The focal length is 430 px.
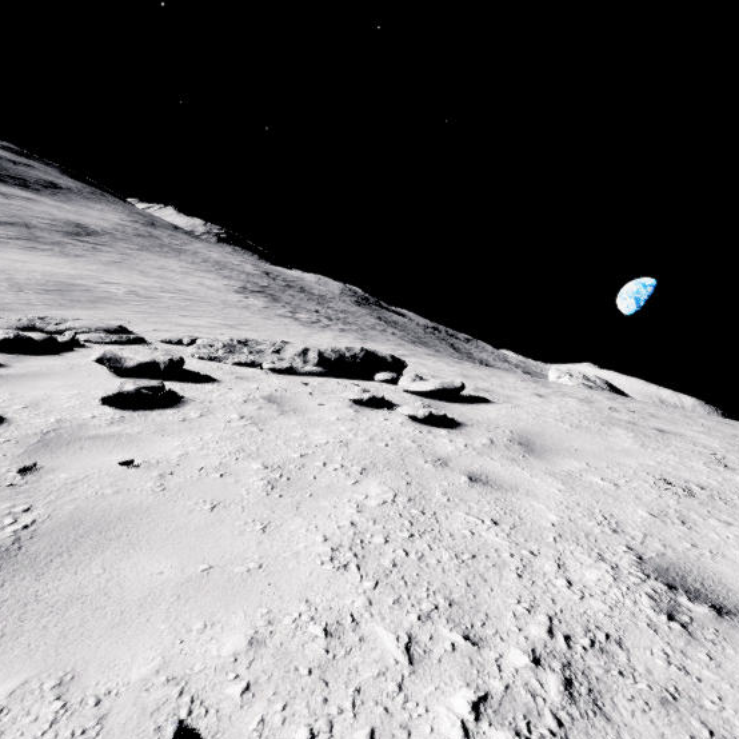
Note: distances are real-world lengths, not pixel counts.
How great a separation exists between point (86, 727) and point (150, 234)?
8229 centimetres

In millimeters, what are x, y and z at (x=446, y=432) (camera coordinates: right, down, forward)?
(808, 667, 4432)

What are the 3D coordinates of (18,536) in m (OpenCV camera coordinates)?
(-1.65, 0.79, 2.06)

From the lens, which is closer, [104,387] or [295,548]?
[295,548]

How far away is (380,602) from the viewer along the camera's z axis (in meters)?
1.77

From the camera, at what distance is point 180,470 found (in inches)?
115

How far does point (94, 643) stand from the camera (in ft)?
4.86

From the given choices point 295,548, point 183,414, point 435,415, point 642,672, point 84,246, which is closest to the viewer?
point 642,672

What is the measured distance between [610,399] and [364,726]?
10.1 meters

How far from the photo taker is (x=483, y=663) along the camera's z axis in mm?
1488

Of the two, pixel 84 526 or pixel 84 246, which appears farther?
pixel 84 246

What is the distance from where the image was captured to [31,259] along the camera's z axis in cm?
2547

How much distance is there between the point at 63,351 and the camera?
7.07 metres

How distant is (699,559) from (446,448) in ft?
6.41

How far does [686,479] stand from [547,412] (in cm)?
251

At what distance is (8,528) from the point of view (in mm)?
2120

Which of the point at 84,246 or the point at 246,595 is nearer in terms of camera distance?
the point at 246,595

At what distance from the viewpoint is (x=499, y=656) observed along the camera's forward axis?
152 centimetres

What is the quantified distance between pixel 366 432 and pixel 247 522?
75.3 inches

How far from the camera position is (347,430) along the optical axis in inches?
163

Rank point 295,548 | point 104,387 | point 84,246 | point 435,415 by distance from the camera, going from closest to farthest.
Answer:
point 295,548 → point 435,415 → point 104,387 → point 84,246

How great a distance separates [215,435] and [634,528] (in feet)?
10.4

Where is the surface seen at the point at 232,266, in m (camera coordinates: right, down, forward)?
(-21.29, -16.11, 67.61)
